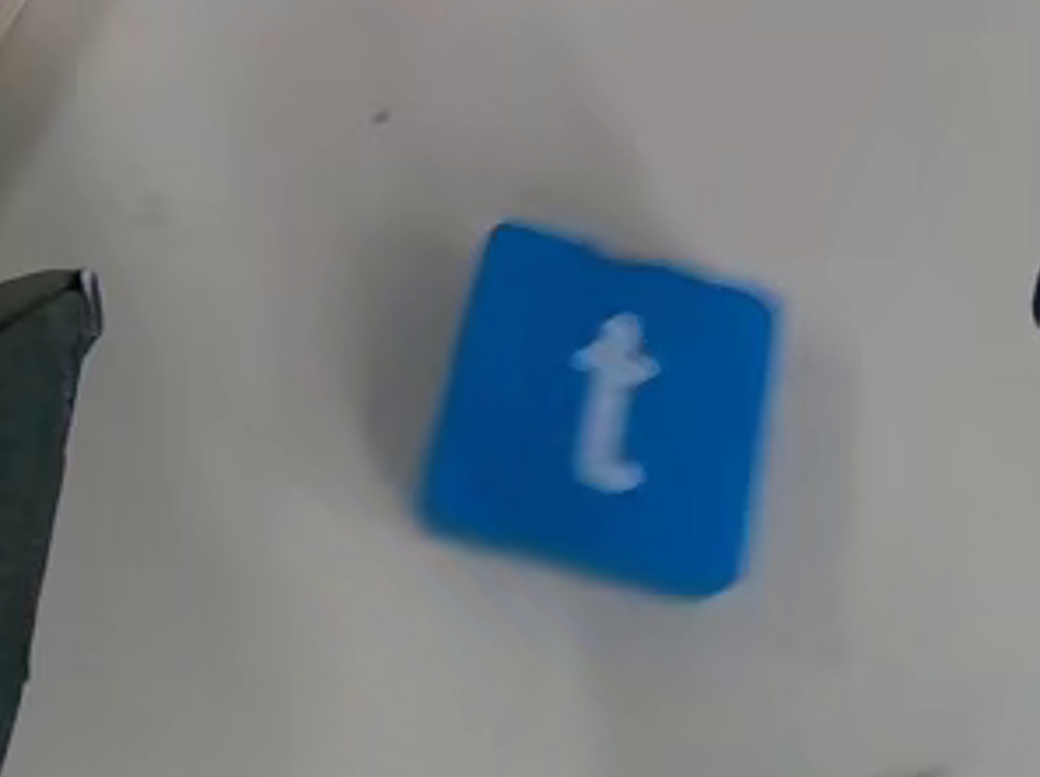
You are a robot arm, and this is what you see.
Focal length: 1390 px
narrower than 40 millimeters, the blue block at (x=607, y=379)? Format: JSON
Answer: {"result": true}
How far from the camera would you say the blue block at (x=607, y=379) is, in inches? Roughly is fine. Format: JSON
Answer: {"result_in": 5}
